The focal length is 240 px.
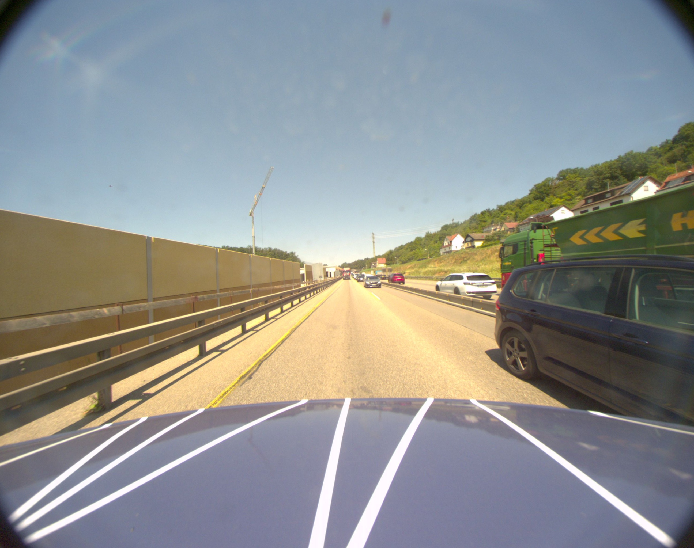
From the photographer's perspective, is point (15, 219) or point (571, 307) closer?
point (571, 307)

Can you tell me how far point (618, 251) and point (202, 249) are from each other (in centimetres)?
1771

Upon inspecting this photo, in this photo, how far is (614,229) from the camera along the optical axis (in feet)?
27.2

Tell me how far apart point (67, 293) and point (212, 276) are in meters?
7.23

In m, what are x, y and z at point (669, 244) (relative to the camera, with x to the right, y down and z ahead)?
(9.08, -0.90, 6.89)

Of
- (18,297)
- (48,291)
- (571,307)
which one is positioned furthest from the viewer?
(48,291)

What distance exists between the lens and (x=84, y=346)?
7.16m

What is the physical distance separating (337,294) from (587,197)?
266ft

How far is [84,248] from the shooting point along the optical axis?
7.31 m

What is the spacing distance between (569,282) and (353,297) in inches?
599

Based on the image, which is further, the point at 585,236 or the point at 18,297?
the point at 585,236

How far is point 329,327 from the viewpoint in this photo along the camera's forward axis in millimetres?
7871

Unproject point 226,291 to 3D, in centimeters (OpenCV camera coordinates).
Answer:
(-778, 93, 1563)

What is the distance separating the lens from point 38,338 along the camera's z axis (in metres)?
3.22

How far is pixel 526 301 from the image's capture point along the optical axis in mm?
3670

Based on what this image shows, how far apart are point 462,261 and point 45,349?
82.8m

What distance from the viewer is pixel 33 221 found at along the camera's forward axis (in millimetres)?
6146

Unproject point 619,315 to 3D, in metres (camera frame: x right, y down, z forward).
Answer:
(3.93, 0.56, 3.54)

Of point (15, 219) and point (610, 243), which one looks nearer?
point (15, 219)

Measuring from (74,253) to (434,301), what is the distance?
46.8 ft

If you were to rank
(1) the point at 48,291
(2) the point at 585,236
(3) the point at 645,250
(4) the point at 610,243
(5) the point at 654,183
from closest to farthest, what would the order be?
1. (1) the point at 48,291
2. (3) the point at 645,250
3. (4) the point at 610,243
4. (2) the point at 585,236
5. (5) the point at 654,183

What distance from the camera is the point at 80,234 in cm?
722

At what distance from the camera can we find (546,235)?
11.5 meters
